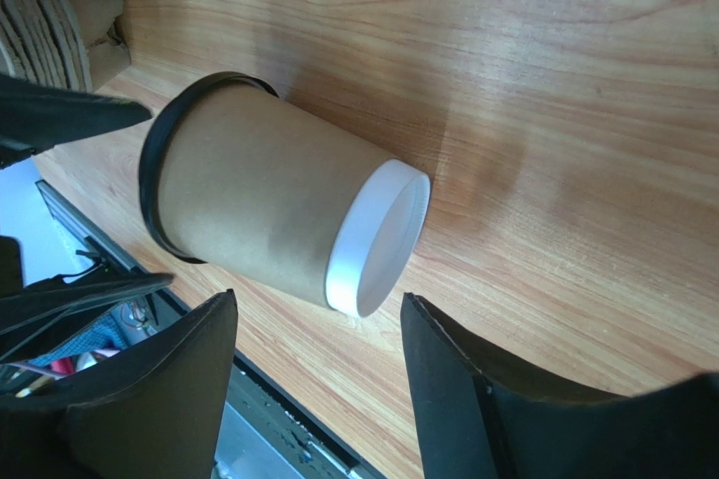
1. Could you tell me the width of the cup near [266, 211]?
My estimate is 2.7 inches.
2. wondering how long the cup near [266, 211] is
Somewhere around 4.4 inches.
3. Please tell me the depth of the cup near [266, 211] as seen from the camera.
6.3 inches or so.
